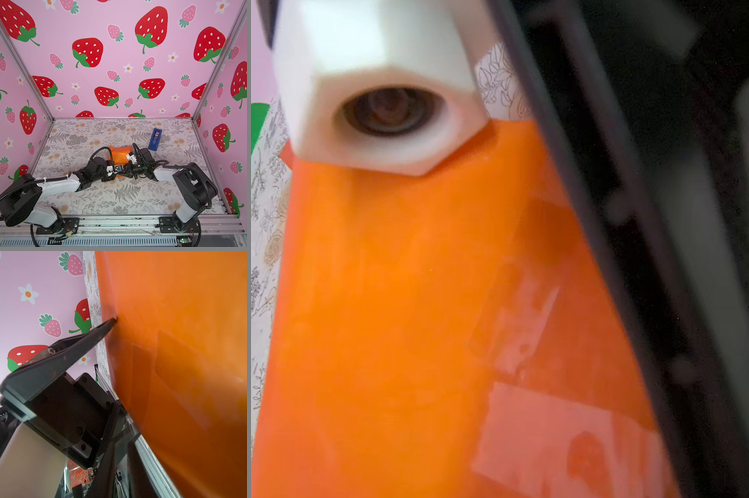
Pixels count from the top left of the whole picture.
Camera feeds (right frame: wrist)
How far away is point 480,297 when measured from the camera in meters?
0.105

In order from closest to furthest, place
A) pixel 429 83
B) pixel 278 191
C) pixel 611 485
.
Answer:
pixel 611 485, pixel 429 83, pixel 278 191

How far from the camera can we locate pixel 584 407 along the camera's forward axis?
0.258ft

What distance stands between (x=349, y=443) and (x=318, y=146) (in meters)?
0.068

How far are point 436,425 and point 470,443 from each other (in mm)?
11

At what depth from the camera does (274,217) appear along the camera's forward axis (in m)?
0.411

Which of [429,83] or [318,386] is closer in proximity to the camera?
[429,83]

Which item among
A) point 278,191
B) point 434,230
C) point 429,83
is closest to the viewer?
point 429,83

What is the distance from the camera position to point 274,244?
39.3 cm

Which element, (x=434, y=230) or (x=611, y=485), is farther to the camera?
(x=434, y=230)

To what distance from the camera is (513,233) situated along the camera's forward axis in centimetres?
10.5

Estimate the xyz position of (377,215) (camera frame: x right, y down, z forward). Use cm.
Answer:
(-3.1, -0.7, 12.7)

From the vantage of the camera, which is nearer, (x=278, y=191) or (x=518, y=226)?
(x=518, y=226)

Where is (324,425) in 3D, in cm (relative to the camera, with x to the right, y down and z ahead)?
(-4.6, 4.5, 12.2)

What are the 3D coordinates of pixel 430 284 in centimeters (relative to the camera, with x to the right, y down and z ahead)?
(-1.7, 0.9, 11.4)

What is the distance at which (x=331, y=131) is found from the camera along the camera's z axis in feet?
0.327

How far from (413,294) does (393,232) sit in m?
0.017

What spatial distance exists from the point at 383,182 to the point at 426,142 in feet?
0.069

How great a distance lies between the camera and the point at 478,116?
0.356 ft

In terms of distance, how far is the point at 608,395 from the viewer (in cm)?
7.6

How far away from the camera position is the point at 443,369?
0.105 metres

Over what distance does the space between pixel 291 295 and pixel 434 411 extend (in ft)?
0.195
